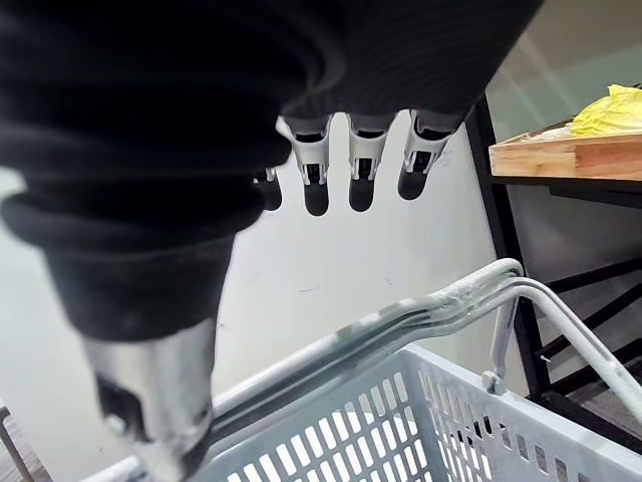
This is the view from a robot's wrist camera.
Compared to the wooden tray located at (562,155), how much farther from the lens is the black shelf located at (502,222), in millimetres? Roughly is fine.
It's 205 millimetres farther away.
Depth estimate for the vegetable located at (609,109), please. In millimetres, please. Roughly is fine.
Around 428 millimetres.
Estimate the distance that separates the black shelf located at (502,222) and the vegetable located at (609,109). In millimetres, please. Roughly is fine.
~302 millimetres
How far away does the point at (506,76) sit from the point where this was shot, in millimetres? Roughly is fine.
Estimated at 629 millimetres.
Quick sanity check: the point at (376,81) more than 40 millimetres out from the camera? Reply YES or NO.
YES
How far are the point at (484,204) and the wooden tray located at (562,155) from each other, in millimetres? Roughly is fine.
Just about 223 millimetres.
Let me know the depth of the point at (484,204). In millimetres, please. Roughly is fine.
711 millimetres, roughly.
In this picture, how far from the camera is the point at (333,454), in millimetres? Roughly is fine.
About 298 millimetres from the camera.
